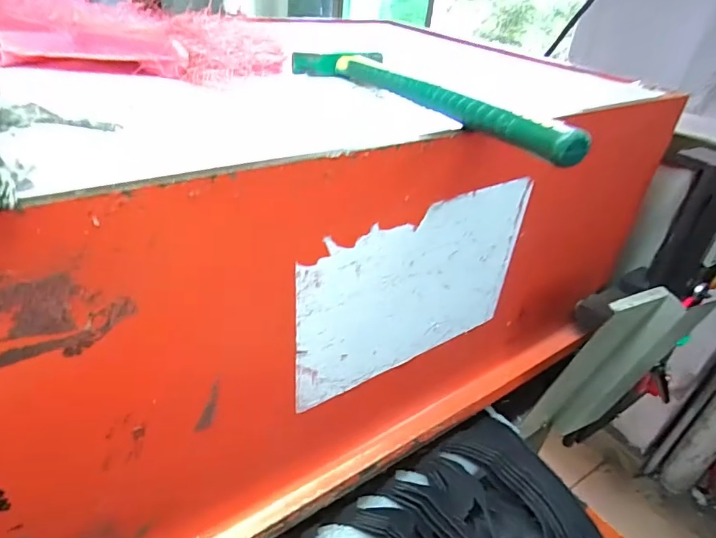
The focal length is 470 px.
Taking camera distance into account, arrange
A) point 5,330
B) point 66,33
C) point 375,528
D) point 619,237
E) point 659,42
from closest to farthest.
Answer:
point 5,330 < point 66,33 < point 375,528 < point 619,237 < point 659,42

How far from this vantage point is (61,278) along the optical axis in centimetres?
23.1

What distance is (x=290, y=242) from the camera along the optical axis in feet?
0.994

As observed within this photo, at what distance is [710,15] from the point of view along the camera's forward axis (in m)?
1.156

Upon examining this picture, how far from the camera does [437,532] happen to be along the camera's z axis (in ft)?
1.584

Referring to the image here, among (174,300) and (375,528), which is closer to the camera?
(174,300)

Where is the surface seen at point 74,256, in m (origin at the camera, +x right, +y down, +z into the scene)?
(-0.137, -0.006, 0.229)

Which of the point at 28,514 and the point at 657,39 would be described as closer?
the point at 28,514

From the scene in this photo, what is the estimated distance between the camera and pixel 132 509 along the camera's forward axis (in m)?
0.346

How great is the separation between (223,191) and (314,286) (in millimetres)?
105

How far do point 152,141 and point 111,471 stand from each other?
0.712ft

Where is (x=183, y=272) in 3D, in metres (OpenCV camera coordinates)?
(-0.100, 0.002, 0.271)

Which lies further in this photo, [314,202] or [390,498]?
[390,498]

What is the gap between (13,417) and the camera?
25.5cm

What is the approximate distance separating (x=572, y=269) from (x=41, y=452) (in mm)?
630

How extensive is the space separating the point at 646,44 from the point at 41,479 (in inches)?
66.30

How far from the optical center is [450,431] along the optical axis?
0.561m

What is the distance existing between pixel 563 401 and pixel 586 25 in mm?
1430

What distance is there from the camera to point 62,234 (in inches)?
8.69

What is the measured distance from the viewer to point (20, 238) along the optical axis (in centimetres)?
21.1

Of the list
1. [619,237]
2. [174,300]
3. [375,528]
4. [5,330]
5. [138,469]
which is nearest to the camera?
[5,330]

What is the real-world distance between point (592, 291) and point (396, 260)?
0.424 meters

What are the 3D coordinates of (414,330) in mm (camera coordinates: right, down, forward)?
(53, 58, 446)
